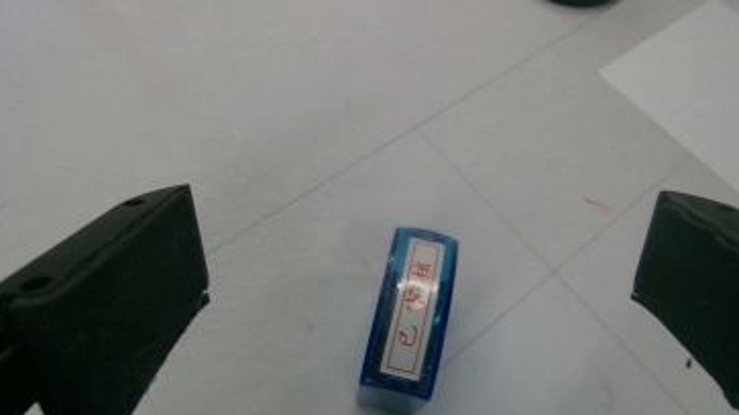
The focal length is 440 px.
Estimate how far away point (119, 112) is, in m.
0.203
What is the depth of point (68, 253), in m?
0.064
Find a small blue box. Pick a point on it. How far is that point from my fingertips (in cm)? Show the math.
Where the fingertips would meet: pixel (410, 225), depth ≈ 10.8 cm
Small blue box: pixel (410, 320), depth ≈ 11.4 cm
Ahead = object depth − fingertip depth = 11.4 − 10.8 = 0.6 cm
Right of the fingertips ≈ 0.0 cm
Down from the fingertips ≈ 2.4 cm
Distance = √(ahead² + right² + down²) = √(0.6² + 0.0² + 2.4²) = 2.5 cm
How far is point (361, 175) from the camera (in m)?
0.197
